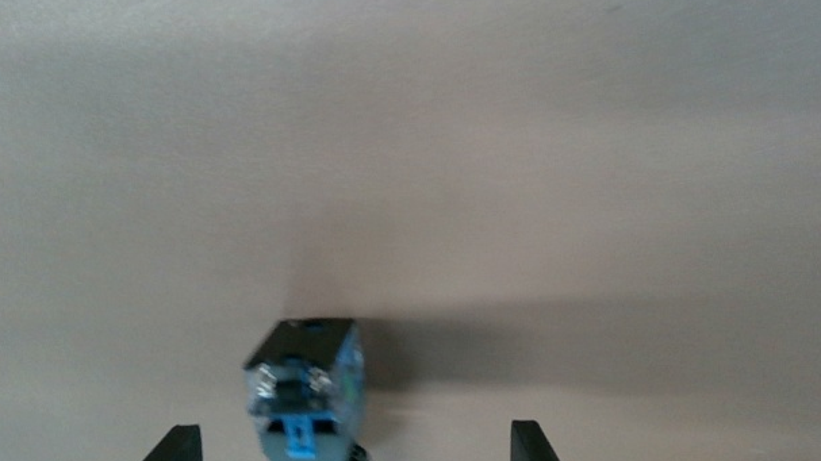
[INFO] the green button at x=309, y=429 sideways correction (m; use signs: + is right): -0.014
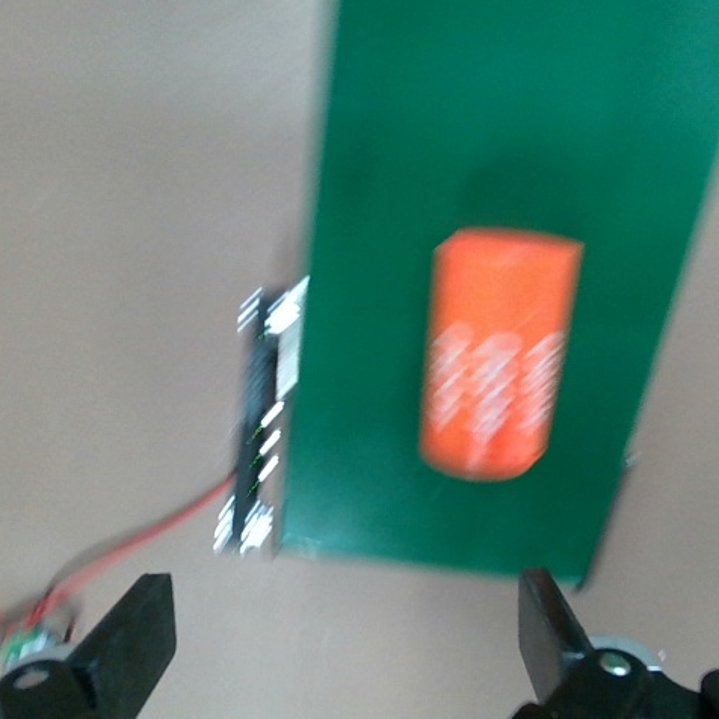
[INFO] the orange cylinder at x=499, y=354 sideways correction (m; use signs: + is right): 0.046
